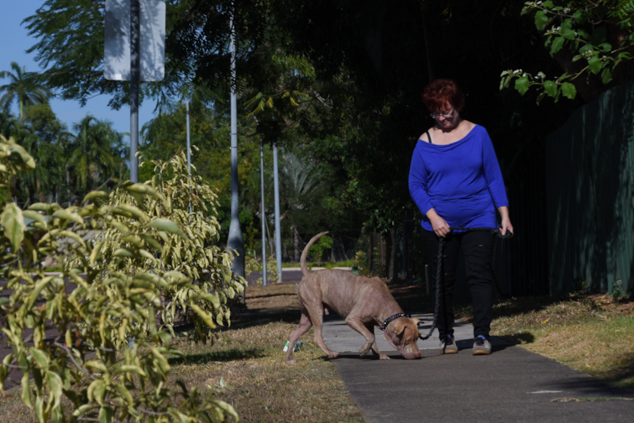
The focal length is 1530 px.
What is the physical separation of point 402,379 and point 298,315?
17305 millimetres

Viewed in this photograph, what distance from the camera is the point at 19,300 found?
454 centimetres

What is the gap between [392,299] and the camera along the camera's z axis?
39.0ft

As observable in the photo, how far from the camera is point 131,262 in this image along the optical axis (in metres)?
12.4

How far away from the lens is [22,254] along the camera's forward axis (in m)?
4.70

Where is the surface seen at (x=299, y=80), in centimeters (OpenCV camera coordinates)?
(-44, -324, 3808)

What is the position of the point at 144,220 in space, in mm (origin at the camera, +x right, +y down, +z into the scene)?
(-536, 27, 4776)

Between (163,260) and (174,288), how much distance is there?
1.05ft

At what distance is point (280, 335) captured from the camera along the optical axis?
18112 millimetres

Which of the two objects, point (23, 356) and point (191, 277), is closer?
point (23, 356)

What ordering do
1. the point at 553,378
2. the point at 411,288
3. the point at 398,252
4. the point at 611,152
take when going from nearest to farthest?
the point at 553,378, the point at 611,152, the point at 411,288, the point at 398,252

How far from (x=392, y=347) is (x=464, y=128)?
2.95 m

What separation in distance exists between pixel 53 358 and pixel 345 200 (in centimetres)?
6299

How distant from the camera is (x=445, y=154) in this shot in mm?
12173

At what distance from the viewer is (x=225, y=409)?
171 inches

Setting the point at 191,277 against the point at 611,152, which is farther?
the point at 611,152

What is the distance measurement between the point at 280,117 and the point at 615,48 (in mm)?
20645

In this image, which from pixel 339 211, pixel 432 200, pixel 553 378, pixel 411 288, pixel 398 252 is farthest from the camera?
pixel 339 211

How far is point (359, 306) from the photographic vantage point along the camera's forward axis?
11.7 metres

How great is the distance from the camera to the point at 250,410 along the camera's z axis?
27.3 ft

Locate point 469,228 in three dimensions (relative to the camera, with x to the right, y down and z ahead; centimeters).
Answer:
(121, 14, 1216)

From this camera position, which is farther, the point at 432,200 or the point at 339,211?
the point at 339,211

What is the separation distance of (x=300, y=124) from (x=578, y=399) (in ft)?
109
